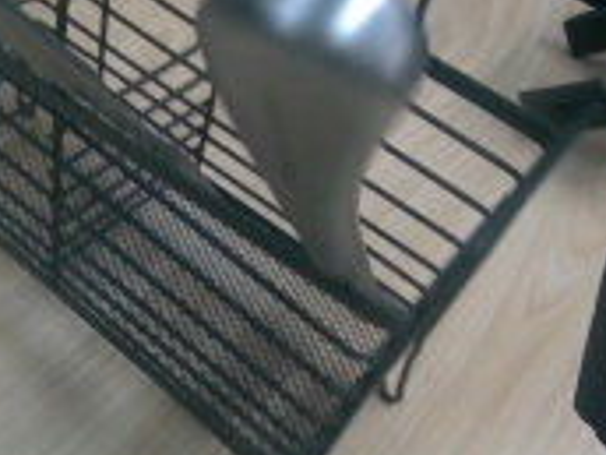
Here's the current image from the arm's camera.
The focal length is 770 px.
> How far does the spot at pixel (x=456, y=213) sit from the basket at pixel (x=163, y=227)? Give it in centimetres. Round it.
Somewhere around 14 centimeters.
> How far is the basket at pixel (x=163, y=227) from where the picture was taken? Give it in centimetres. Round it.
Roughly 32 centimeters from the viewpoint.
> What distance separates the spot at pixel (x=547, y=361) from the camera? Give it in centimetres. Round it.
The depth is 32 centimeters.
> Given the spot at pixel (x=184, y=245) and the spot at pixel (x=118, y=421), return the one farther from the camera.
The spot at pixel (x=184, y=245) sits farther back.
> Next: the spot at pixel (x=456, y=213) or the spot at pixel (x=181, y=347), which is closer to the camera?
The spot at pixel (x=181, y=347) is nearer.
